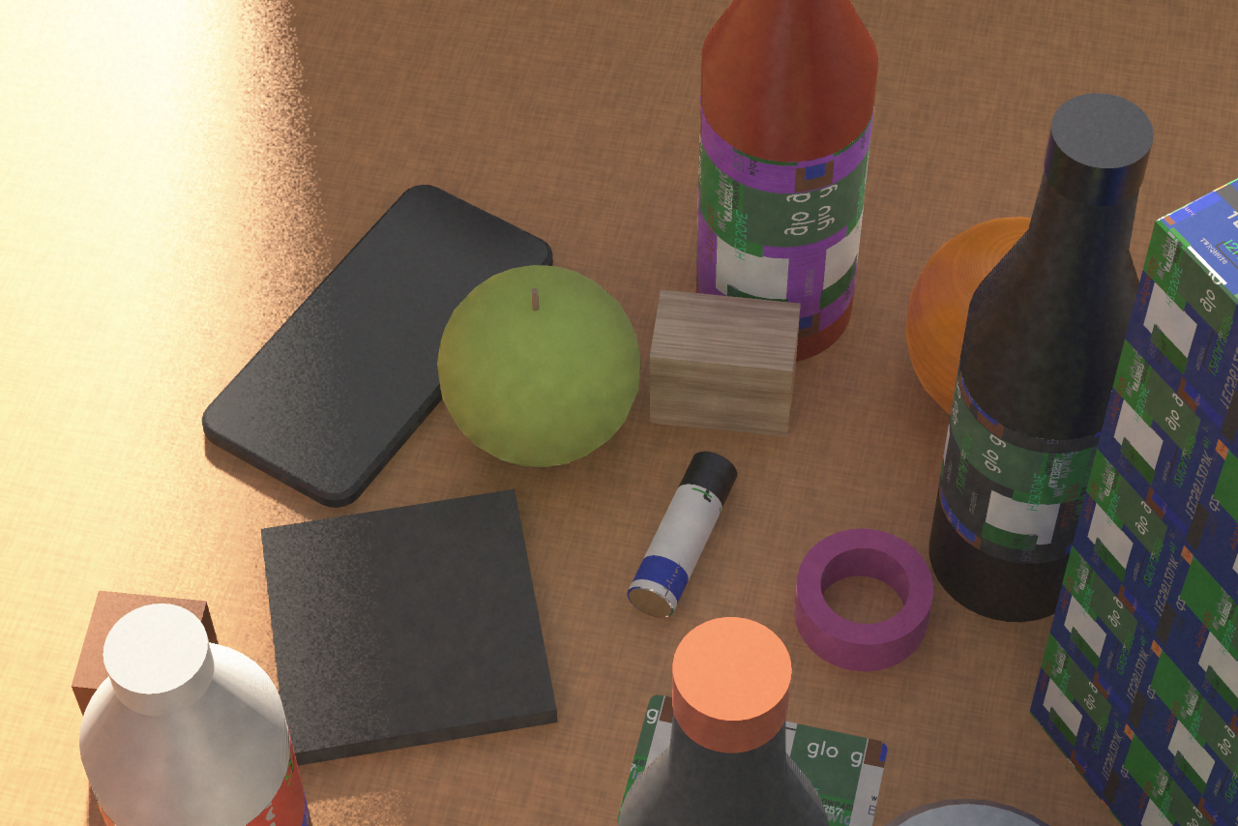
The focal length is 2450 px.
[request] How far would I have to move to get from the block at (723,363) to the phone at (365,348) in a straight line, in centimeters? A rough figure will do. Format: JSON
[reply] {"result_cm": 15}
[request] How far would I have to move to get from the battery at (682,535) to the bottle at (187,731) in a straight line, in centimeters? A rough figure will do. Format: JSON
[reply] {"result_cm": 24}
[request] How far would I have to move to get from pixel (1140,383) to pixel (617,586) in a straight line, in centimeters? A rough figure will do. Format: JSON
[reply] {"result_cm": 26}
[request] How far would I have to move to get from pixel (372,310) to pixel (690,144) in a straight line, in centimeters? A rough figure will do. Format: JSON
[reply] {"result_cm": 16}
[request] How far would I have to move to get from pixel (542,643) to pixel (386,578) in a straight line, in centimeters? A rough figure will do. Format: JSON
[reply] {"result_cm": 6}
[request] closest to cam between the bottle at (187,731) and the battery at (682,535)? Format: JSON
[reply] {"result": "bottle"}
